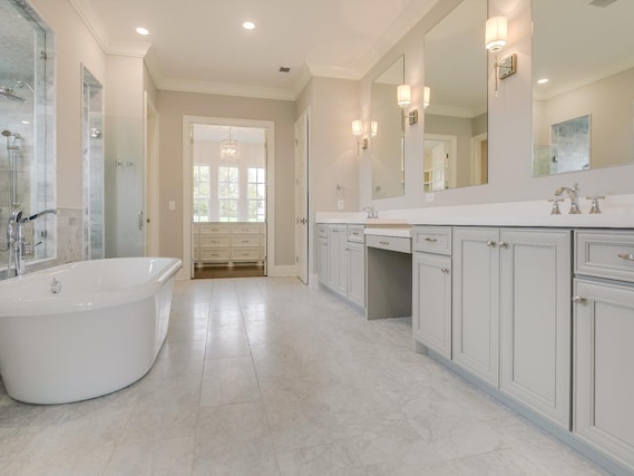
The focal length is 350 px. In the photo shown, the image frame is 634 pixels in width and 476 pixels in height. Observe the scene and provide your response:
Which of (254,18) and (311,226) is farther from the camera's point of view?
(311,226)

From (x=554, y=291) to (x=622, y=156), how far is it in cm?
87

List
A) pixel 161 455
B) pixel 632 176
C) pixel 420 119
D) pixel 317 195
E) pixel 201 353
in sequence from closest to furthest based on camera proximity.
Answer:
pixel 161 455 < pixel 632 176 < pixel 201 353 < pixel 420 119 < pixel 317 195

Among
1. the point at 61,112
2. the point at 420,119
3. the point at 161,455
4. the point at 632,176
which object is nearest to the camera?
the point at 161,455

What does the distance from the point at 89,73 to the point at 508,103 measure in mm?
3594

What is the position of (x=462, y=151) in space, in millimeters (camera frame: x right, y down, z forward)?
(1110, -663, 2679)

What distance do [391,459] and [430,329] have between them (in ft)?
3.12

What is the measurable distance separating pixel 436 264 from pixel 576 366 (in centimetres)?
86

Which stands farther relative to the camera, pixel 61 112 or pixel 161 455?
pixel 61 112

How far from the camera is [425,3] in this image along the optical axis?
2995 mm

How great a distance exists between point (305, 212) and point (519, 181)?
2824 millimetres

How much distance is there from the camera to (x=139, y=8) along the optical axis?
319 centimetres

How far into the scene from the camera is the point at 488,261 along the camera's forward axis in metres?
1.60

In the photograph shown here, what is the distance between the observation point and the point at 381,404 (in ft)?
5.21

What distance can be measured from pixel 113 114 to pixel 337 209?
2.73 meters

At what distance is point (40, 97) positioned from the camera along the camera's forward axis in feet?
8.26

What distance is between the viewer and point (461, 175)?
2.70 meters

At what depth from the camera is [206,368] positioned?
1.96m

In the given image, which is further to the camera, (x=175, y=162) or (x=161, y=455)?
(x=175, y=162)

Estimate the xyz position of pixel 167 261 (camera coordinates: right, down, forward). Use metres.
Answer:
(-1.19, 0.19, 2.72)

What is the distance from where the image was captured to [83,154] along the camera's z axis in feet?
10.0

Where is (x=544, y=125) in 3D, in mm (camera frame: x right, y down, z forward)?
(1289, -639, 2008)

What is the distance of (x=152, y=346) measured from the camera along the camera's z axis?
1900 millimetres
